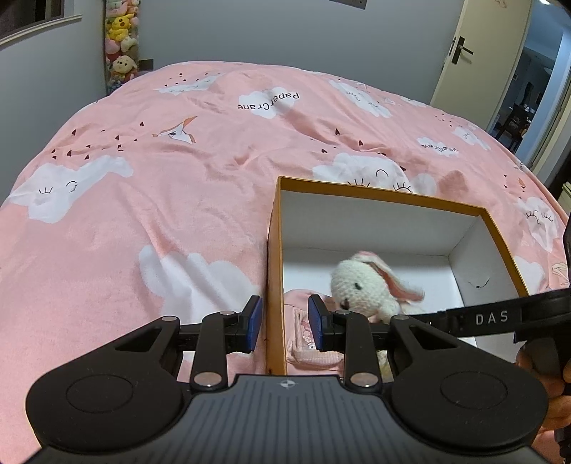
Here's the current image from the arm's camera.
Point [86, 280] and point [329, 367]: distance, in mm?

Around 217 mm.

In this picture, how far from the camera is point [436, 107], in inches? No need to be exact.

Around 69 in.

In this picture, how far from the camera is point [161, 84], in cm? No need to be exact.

Around 70 cm.

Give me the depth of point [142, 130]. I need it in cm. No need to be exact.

Around 47 cm.

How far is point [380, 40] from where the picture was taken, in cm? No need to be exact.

Around 145 cm.

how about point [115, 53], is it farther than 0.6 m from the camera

Yes.

